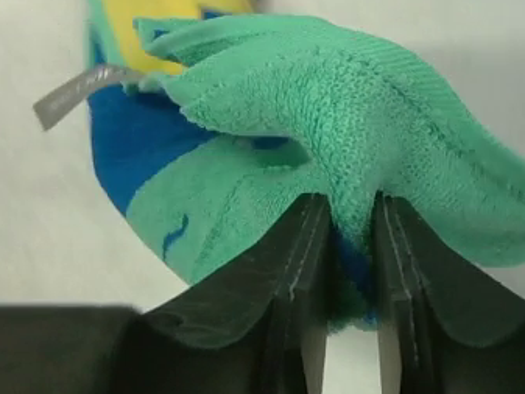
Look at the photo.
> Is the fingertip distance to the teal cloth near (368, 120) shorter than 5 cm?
yes
